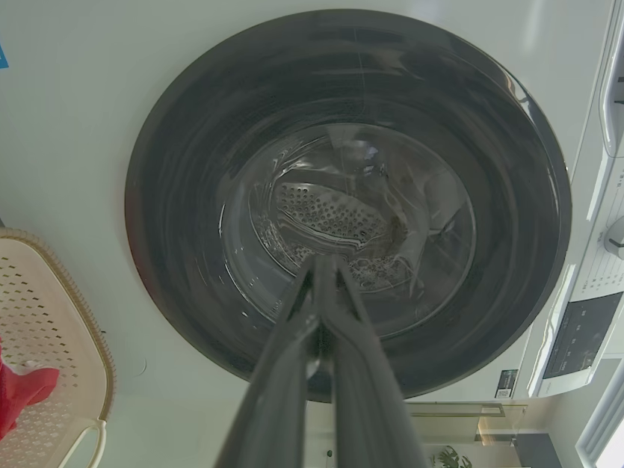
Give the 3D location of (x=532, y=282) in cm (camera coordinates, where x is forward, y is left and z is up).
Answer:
(39.3, -24.4, -5.4)

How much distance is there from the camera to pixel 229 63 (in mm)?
345

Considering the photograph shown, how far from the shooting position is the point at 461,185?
0.382m

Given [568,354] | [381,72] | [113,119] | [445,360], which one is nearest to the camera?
[381,72]

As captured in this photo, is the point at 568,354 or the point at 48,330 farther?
the point at 568,354

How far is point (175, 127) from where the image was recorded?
0.371 m

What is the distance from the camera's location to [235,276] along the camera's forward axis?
1.568 ft

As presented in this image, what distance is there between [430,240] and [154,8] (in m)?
0.376

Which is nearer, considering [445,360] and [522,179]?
[522,179]

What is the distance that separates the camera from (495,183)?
1.200ft

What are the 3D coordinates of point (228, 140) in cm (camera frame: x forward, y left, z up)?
(38.8, 8.7, 9.7)

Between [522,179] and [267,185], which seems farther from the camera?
[267,185]

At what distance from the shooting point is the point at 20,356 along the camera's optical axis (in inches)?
18.13

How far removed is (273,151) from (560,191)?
0.981ft

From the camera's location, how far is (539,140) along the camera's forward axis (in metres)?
0.345

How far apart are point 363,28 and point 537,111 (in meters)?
0.181

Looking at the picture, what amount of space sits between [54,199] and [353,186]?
0.369 m

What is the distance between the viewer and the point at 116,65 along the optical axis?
1.233ft

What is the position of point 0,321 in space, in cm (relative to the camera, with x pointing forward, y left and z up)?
(43.4, 38.3, -10.7)

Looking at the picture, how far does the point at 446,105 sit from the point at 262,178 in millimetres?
211

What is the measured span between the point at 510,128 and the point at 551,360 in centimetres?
41.4

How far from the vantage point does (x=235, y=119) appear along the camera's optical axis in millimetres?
374

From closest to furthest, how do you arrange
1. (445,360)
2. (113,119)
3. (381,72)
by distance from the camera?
(381,72)
(113,119)
(445,360)
